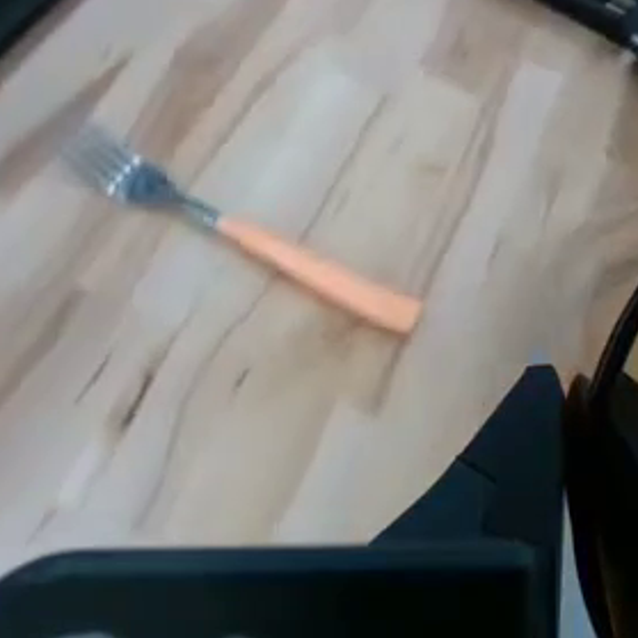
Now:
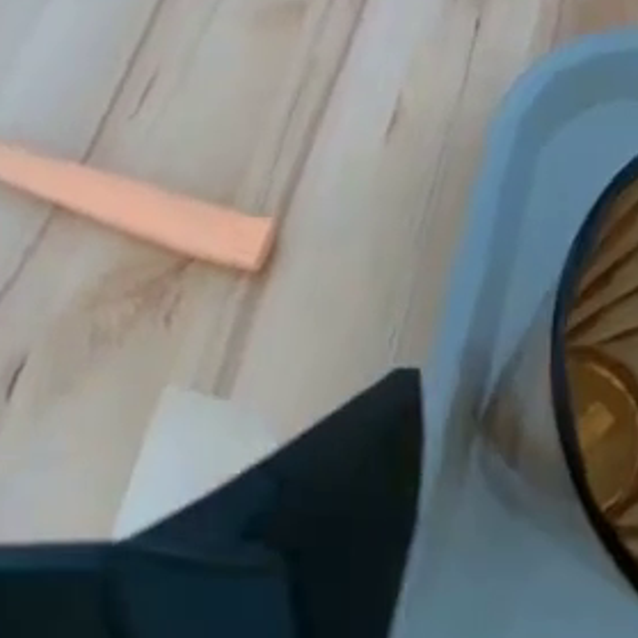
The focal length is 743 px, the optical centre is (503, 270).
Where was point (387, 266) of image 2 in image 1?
[485, 346]
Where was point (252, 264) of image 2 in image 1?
[406, 328]
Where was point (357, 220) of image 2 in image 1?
[468, 313]
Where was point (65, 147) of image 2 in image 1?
[285, 235]
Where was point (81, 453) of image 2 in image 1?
[280, 437]
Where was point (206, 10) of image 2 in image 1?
[381, 162]
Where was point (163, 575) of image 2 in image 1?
on the gripper
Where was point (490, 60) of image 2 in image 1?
[557, 223]
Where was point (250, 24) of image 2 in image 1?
[408, 175]
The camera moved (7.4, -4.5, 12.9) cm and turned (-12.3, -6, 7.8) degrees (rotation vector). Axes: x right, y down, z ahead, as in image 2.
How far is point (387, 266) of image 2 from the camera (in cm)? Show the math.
Match in image 1: (485, 346)
Lens distortion: small
With the camera's turn undone = (485, 346) rotated by (12.3, 6, -7.8) degrees = (563, 183)
Shift in x = 563 − 387 = 176 px
Pixels from centre = 563 − 503 = 60 px
Depth = (focal length × move right − pixels from centre × move ahead) / shift = (743 × 7.4 − 60 × 12.9) / 176 = (5498.2 − 774) / 176 = 4724.2 / 176 = 26.8 cm
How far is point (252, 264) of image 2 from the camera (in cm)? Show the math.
Match in image 1: (406, 328)
Lens distortion: small
With the camera's turn undone = (406, 328) rotated by (12.3, 6, -7.8) degrees = (482, 176)
Shift in x = 482 − 252 = 230 px
Pixels from centre = 482 − 503 = -21 px
Depth = (focal length × move right − pixels from centre × move ahead) / shift = (743 × 7.4 − (-21) × 12.9) / 230 = (5498.2 − (-270.9)) / 230 = 5769.1 / 230 = 25.1 cm
